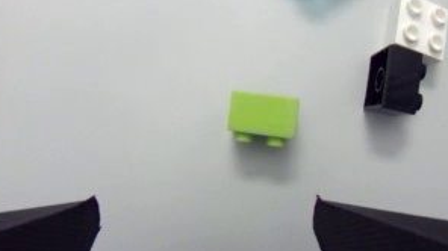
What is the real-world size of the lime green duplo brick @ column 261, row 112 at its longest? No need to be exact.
Probably 3 cm.

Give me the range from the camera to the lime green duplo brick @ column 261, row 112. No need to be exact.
That's 16 cm.

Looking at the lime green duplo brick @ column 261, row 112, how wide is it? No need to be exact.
Looks like 2 cm.

